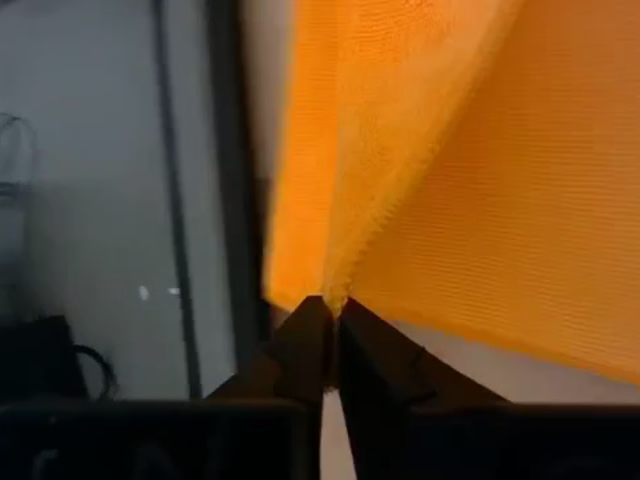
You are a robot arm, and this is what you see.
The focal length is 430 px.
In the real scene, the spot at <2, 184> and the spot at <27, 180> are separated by 0.26 m, point to point.
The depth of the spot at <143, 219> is 1.56 m.
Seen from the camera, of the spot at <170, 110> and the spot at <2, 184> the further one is the spot at <2, 184>.
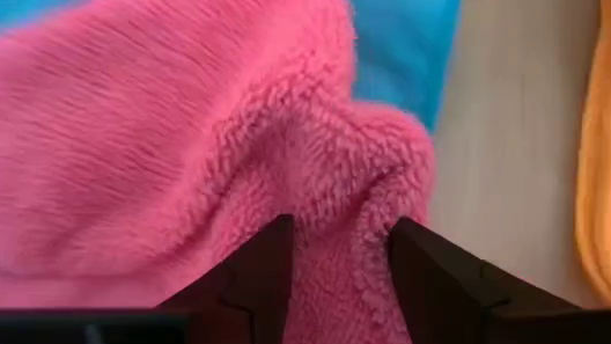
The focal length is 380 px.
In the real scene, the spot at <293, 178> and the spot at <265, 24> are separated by 0.05 m, point to point.
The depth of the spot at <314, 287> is 0.11 m.
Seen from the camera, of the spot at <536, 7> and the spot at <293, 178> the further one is the spot at <536, 7>.
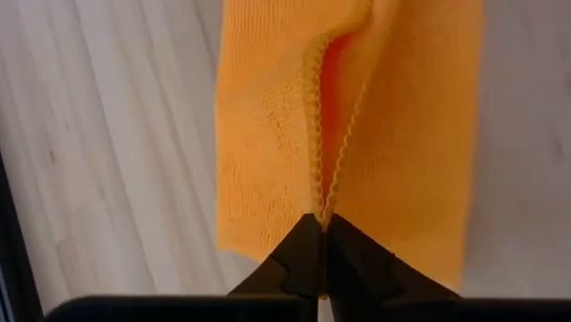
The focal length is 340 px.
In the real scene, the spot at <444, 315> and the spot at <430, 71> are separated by 0.13 m, point to point.
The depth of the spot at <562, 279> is 0.13 m.
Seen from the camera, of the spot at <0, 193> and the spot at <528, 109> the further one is the spot at <0, 193>.
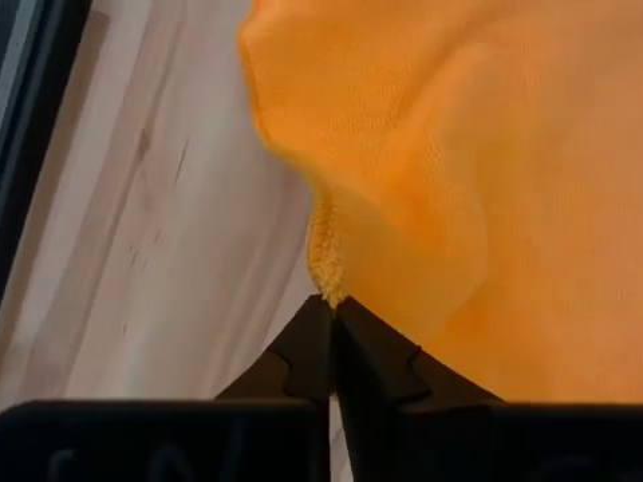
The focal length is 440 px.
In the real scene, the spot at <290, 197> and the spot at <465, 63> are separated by 0.11 m, point to point.
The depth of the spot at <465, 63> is 0.21 m.
